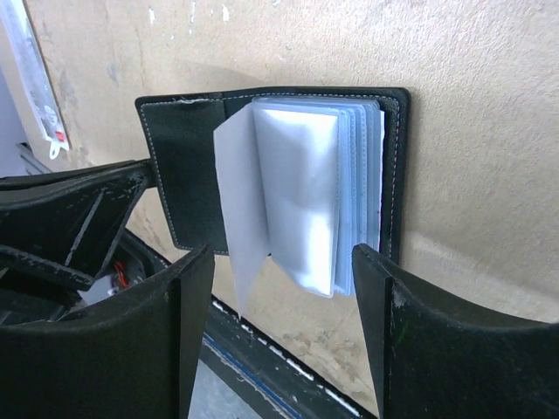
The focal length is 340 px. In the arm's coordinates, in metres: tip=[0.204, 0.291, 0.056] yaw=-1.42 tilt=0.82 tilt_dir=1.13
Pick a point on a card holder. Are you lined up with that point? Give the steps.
Card holder: at (179, 122)
Where the gripper would land if lowered straight down: (317, 229)
Gap right in the image ≈ -0.088 m
Gap up in the image ≈ 0.042 m
Image right, in the arm's axes = (cos(yaw), sin(yaw)) = (cos(-1.42), sin(-1.42)) = (0.150, -0.989)
Image up, in the arm's axes = (-sin(yaw), cos(yaw)) = (0.989, 0.150)
Move = gap right × image right + gap up × image up = -0.088 × (0.150, -0.989) + 0.042 × (0.989, 0.150) = (0.028, 0.093) m
New position = tip + move = (0.204, 0.291) + (0.028, 0.093) = (0.232, 0.384) m
Distance to move = √(0.028² + 0.093²) = 0.097 m
Lined up (within 0.02 m)? 0.097 ≥ 0.02, so no
